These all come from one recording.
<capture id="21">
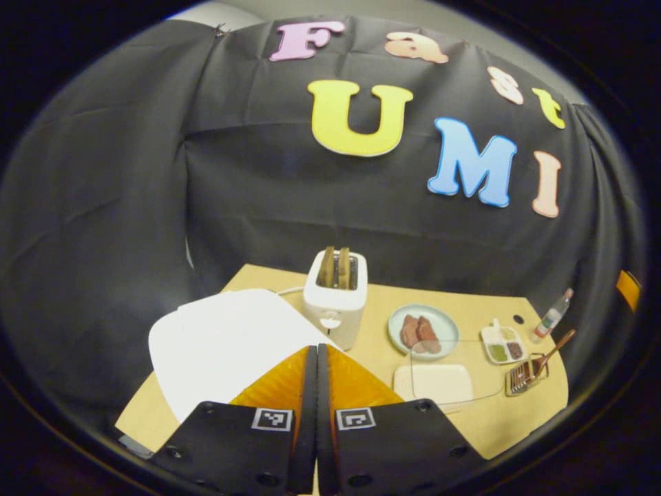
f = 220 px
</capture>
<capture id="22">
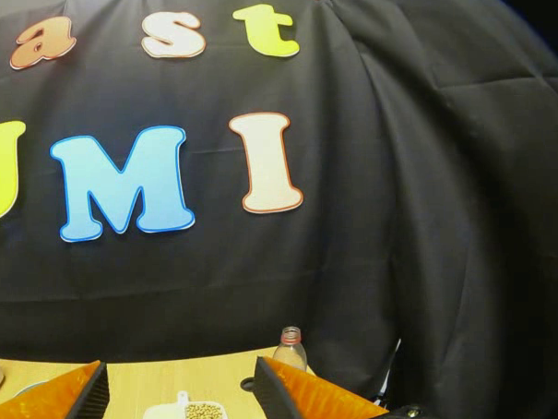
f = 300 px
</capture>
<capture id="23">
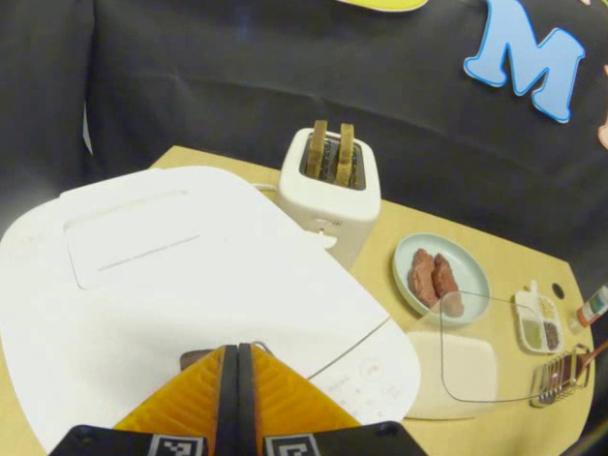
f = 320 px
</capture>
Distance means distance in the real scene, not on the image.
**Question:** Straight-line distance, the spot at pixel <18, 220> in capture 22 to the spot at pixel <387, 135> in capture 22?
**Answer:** 106.8 cm

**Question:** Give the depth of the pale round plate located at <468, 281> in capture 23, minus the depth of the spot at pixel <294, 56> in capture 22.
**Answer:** -27.8 cm

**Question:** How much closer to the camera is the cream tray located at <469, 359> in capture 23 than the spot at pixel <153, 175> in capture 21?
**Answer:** 16.9 cm

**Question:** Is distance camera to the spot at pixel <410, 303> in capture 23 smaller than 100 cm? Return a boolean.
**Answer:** true

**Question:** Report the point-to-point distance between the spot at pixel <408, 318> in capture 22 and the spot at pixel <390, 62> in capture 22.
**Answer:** 84.1 cm

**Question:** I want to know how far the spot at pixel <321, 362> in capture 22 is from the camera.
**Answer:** 76.1 cm

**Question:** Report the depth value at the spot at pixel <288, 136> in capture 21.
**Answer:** 64.8 cm

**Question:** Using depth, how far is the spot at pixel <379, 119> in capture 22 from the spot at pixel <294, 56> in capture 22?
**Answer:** 33.2 cm

